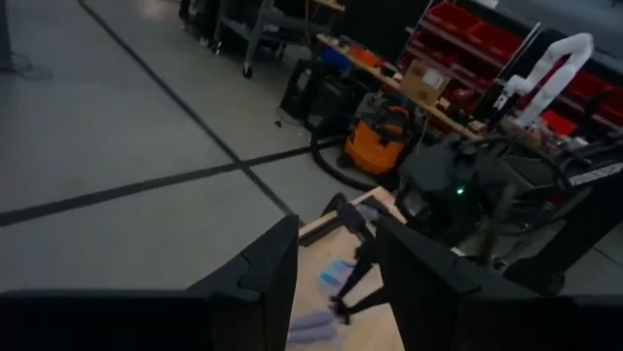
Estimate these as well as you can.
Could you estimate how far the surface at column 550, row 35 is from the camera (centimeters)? The surface at column 550, row 35 is at a depth of 335.1 centimeters.
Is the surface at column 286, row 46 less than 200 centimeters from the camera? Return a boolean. false
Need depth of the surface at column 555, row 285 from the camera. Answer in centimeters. In this image, the depth of the surface at column 555, row 285 is roughly 57.0 centimeters.
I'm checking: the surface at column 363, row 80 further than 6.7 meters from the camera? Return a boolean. false
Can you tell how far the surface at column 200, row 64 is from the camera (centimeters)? From where the picture was taken, the surface at column 200, row 64 is about 324.8 centimeters away.
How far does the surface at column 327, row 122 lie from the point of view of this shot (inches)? Seen from the camera, the surface at column 327, row 122 lies at a depth of 116.8 inches.
